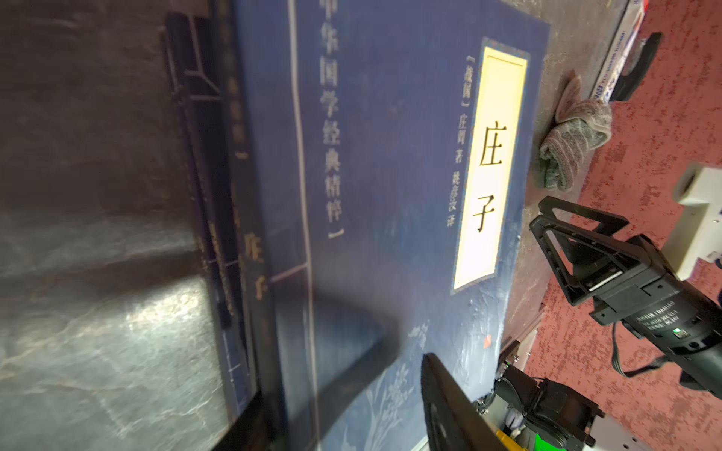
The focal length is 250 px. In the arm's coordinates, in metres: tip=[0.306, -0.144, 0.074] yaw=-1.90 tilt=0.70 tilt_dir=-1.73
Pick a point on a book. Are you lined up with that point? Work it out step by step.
Book: pixel (379, 99)
Where the gripper would land if lowered vertically: (358, 367)
Offset right in the picture ≈ 0.007 m
Offset up in the picture ≈ 0.086 m
Picture right, in the arm's axes = (cos(yaw), sin(yaw)) = (cos(-1.90), sin(-1.90)) = (-0.323, -0.946)
Picture up, in the arm's axes = (-sin(yaw), cos(yaw)) = (0.946, -0.323)
Move = offset right × picture right + offset up × picture up = 0.007 × (-0.323, -0.946) + 0.086 × (0.946, -0.323) = (0.079, -0.034) m
New position = tip + move = (0.306, -0.144) + (0.079, -0.034) = (0.385, -0.178) m
Distance to move = √(0.079² + (-0.034)²) = 0.086 m
Lined up (within 0.02 m)? 0.086 ≥ 0.02, so no
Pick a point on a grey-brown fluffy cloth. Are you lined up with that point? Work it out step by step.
Grey-brown fluffy cloth: pixel (580, 133)
Where the gripper would land if lowered vertically: (358, 367)
Offset right in the picture ≈ 0.397 m
Offset up in the picture ≈ 0.067 m
Picture right, in the arm's axes = (cos(yaw), sin(yaw)) = (cos(-1.90), sin(-1.90)) = (-0.323, -0.946)
Picture up, in the arm's axes = (-sin(yaw), cos(yaw)) = (0.946, -0.323)
Move = offset right × picture right + offset up × picture up = 0.397 × (-0.323, -0.946) + 0.067 × (0.946, -0.323) = (-0.065, -0.397) m
New position = tip + move = (0.306, -0.144) + (-0.065, -0.397) = (0.241, -0.541) m
Distance to move = √((-0.065)² + (-0.397)²) = 0.402 m
Lined up (within 0.02 m)? 0.402 ≥ 0.02, so no
